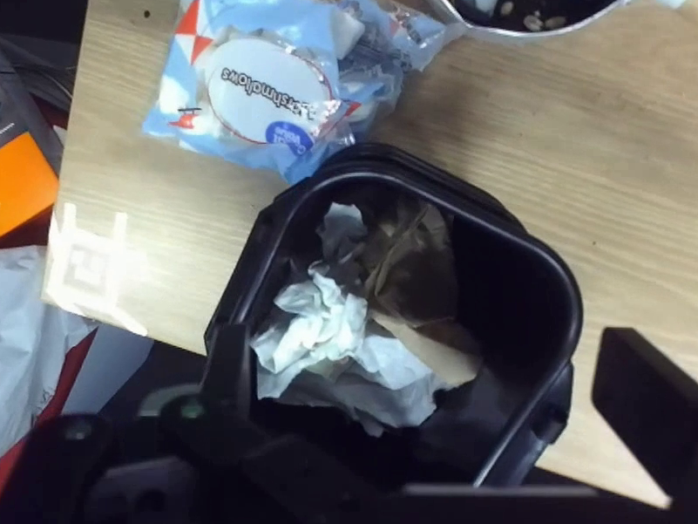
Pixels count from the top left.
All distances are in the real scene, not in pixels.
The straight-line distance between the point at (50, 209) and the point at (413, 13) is 48 cm.
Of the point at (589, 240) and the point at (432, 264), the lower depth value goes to the point at (432, 264).
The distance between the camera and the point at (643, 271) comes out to 54 cm.
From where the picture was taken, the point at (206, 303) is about 58 cm away.
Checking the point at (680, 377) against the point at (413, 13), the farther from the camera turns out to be the point at (413, 13).
